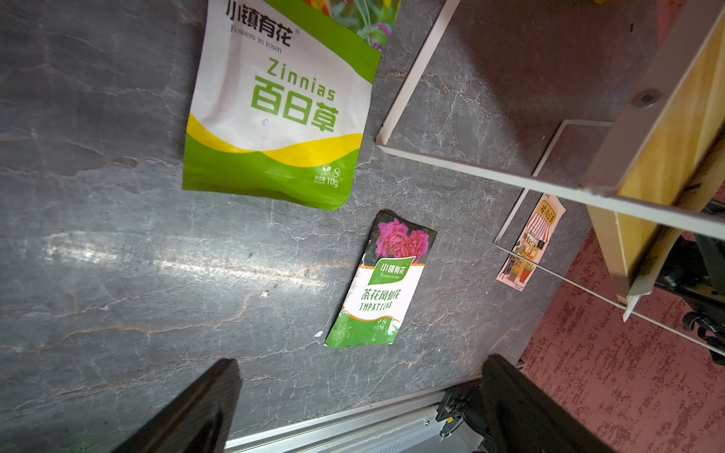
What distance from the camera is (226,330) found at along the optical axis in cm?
20.6

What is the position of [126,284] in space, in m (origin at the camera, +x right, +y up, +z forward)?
(-0.146, -0.035, 0.159)

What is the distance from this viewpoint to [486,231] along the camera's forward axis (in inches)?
14.76

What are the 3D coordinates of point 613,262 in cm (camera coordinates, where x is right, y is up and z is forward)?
(17.8, -2.5, 17.8)

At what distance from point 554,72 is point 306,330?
1.402 feet

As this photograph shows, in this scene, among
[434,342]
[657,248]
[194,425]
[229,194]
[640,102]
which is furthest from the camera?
[434,342]

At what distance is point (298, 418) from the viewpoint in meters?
0.29

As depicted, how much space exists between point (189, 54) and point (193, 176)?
0.203 feet

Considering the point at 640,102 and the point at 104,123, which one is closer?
the point at 640,102

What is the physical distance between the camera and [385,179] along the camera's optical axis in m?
0.24

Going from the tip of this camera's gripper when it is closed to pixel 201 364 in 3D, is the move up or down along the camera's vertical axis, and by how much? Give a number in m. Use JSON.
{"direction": "down", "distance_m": 0.054}

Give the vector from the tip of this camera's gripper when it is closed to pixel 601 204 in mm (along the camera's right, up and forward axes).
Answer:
(100, 58, 10)

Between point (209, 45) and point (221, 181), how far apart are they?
0.225ft

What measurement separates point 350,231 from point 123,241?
160 mm

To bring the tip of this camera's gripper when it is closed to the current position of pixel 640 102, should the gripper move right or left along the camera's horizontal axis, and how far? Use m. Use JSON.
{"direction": "right", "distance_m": 0.116}

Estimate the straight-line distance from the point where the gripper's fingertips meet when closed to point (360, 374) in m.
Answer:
0.27

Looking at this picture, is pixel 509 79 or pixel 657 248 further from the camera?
pixel 509 79

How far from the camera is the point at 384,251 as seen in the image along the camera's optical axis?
10.39 inches

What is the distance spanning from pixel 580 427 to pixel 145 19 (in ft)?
0.73

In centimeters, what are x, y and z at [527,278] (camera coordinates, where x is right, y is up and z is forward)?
(34.2, -10.2, 51.8)

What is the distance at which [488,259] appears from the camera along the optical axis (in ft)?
1.34

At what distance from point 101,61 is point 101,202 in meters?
0.07

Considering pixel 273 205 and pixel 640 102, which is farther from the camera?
pixel 273 205

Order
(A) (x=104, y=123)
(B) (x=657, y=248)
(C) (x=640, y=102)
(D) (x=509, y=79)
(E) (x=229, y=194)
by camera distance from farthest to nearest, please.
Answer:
(D) (x=509, y=79)
(B) (x=657, y=248)
(E) (x=229, y=194)
(A) (x=104, y=123)
(C) (x=640, y=102)

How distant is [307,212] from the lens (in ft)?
0.69

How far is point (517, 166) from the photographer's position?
1.183 feet

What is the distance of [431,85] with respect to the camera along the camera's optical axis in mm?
233
